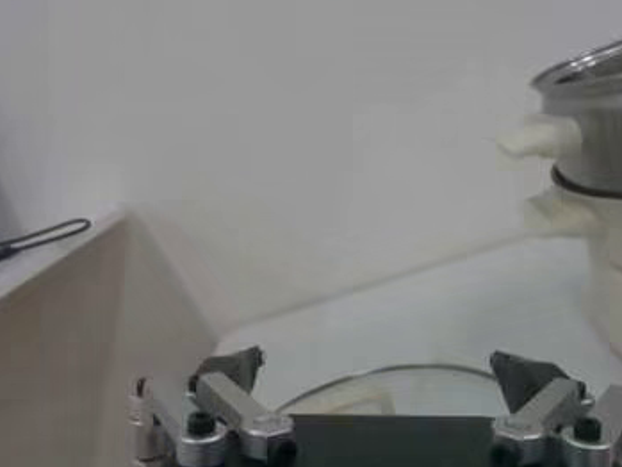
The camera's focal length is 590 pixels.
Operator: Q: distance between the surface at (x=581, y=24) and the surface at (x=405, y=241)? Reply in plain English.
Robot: approx 0.339 m
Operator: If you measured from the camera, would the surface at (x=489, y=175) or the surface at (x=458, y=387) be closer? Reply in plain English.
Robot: the surface at (x=458, y=387)
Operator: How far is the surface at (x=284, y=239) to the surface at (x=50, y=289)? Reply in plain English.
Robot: ~0.333 m
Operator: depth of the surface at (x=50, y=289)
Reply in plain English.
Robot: The surface at (x=50, y=289) sits about 0.833 m away.
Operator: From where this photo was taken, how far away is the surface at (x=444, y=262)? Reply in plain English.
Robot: Approximately 0.756 m.
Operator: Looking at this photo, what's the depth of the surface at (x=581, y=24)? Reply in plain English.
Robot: Approximately 0.662 m.
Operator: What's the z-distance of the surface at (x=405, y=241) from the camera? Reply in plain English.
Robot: 0.759 m or so.
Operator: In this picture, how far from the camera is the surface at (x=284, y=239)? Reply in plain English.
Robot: Close to 0.779 m.
